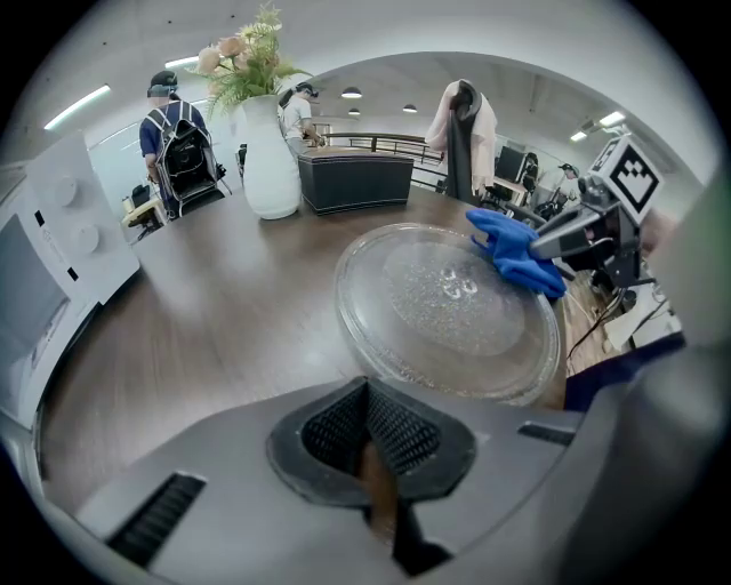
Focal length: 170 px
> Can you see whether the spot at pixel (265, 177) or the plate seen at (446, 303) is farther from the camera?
spot at pixel (265, 177)
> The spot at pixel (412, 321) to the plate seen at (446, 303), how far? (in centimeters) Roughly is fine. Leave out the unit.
4
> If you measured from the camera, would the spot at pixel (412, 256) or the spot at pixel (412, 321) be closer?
spot at pixel (412, 321)
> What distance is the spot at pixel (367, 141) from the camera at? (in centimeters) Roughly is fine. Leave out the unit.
299
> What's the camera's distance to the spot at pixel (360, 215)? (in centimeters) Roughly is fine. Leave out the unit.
30
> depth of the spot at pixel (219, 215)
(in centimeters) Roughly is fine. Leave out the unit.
31
